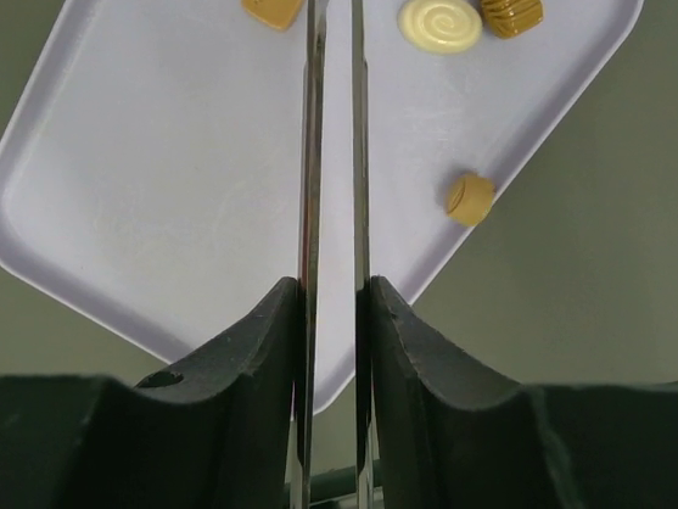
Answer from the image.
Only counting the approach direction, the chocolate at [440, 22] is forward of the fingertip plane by 0.13 m.
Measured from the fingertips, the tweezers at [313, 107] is 0.12 m away.
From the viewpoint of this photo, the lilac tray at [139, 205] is 0.25 m away.
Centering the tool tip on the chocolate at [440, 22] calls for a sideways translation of 0.05 m right.
